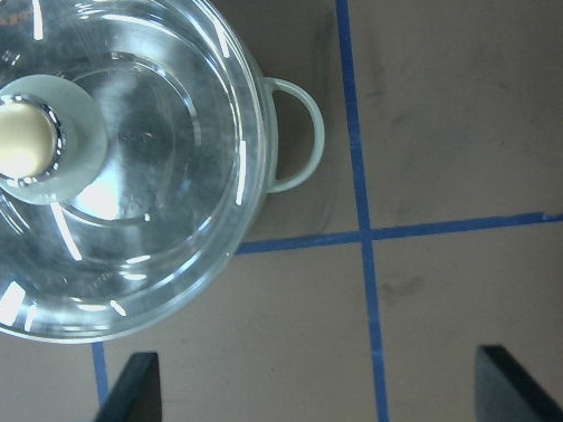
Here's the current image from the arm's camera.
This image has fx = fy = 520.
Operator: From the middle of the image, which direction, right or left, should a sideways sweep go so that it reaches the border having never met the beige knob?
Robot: Right
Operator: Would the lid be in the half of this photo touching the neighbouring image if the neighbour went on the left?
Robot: Yes
